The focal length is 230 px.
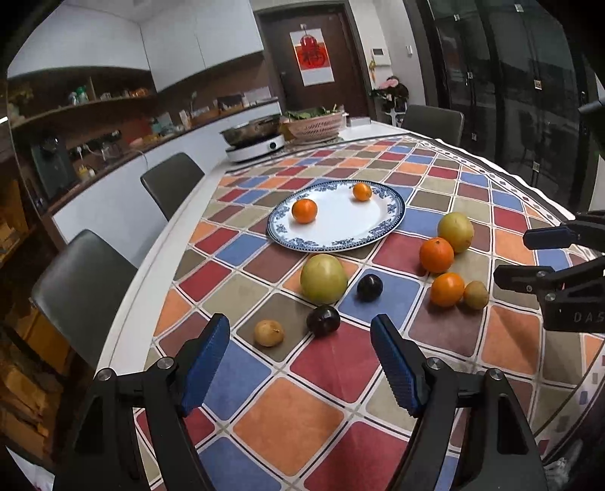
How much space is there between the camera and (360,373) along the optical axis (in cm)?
16.9

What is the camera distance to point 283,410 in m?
0.157

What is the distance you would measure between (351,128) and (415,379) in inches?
45.55

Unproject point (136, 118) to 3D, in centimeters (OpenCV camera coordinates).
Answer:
(-152.2, -129.2, 147.4)

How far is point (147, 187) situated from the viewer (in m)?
0.727

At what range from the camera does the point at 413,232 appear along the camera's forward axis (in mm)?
290

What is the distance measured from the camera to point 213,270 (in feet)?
1.077

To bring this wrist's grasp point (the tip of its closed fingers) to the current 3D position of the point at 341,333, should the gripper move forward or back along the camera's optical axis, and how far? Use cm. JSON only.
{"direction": "forward", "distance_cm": 7.4}

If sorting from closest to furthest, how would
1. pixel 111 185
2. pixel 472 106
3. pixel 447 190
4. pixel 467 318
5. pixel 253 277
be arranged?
1. pixel 467 318
2. pixel 253 277
3. pixel 447 190
4. pixel 111 185
5. pixel 472 106

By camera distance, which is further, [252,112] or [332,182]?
[252,112]

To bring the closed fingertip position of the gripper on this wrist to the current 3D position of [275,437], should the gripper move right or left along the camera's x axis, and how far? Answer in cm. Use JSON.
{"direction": "left", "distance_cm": 1.9}

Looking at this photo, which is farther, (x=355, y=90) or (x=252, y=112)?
(x=355, y=90)

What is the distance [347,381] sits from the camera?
0.547ft

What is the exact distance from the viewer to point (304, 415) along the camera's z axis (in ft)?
0.496

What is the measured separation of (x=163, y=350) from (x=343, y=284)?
0.722ft

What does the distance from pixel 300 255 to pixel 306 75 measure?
242.1cm

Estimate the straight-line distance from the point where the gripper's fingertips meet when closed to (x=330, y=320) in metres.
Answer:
0.073

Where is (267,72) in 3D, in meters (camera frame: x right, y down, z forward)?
(-0.303, -1.729, 1.663)

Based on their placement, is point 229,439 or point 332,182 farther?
point 332,182

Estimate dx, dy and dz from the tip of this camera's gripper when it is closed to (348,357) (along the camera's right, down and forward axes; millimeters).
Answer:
(41, 51, 53)

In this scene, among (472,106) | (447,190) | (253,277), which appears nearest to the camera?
(253,277)

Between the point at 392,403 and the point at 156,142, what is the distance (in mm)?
1811

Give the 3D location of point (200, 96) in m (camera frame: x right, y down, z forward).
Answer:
(-0.949, -1.541, 1.685)

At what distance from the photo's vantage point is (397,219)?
296mm

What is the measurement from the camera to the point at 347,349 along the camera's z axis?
0.189 meters

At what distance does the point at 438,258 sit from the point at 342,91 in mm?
2513

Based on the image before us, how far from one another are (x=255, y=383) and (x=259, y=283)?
13.1cm
